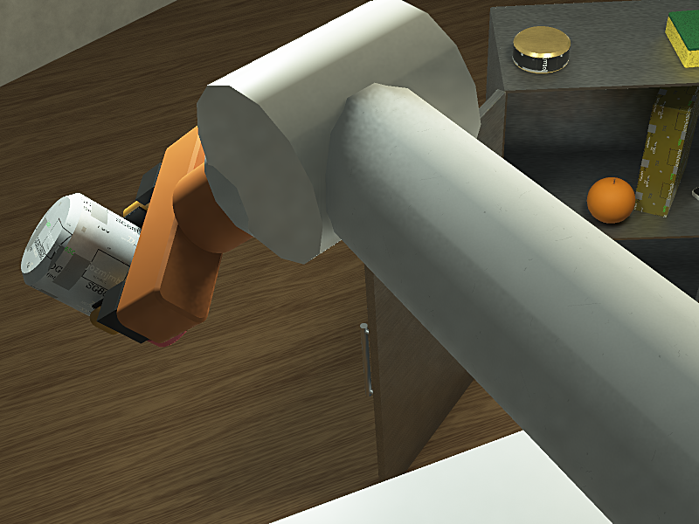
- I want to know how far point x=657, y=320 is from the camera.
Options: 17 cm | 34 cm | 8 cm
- 34 cm
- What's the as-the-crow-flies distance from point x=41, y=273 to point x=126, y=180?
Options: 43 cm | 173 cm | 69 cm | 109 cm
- 173 cm
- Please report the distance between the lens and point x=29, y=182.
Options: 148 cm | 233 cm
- 233 cm
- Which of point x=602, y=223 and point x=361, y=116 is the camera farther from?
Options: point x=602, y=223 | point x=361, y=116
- point x=602, y=223
